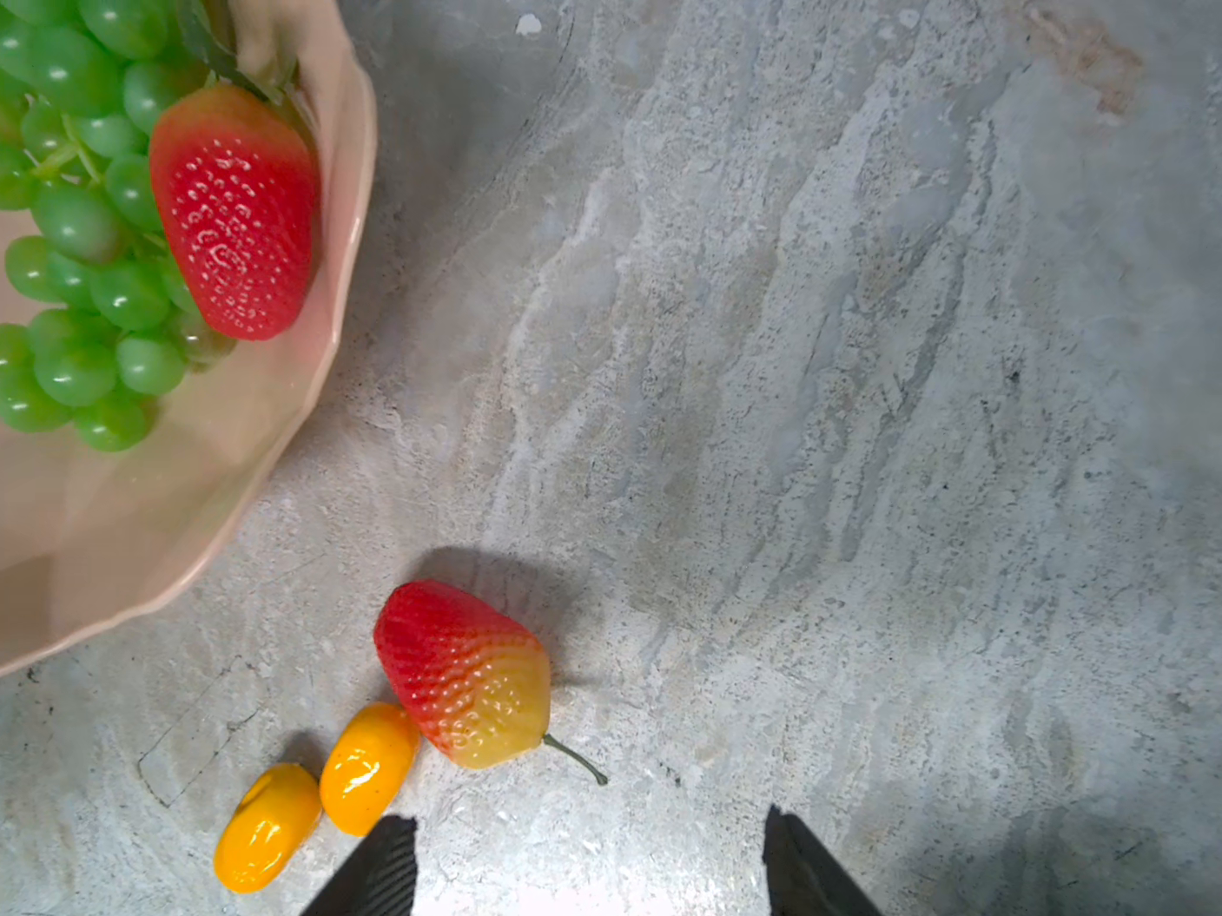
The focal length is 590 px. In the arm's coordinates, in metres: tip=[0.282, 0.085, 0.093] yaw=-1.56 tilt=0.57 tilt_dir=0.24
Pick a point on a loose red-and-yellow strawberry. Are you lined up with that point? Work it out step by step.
Loose red-and-yellow strawberry: pixel (461, 675)
Going straight down, the gripper lands at: (618, 713)
Gap right in the image: about -0.040 m
Gap up in the image: about 0.014 m
Image right, in the arm's axes = (cos(yaw), sin(yaw)) = (cos(-1.56), sin(-1.56)) = (0.011, -1.000)
Image up, in the arm's axes = (-sin(yaw), cos(yaw)) = (1.000, 0.011)
Move = gap right * image right + gap up * image up = -0.040 * (0.011, -1.000) + 0.014 * (1.000, 0.011) = (0.014, 0.040) m
Target = tip + move = (0.282, 0.085) + (0.014, 0.040) = (0.296, 0.125) m
Length of the move = sqrt(0.014^2 + 0.040^2) = 0.042 m
Lined up (within 0.02 m)? 0.042 >= 0.02, so no
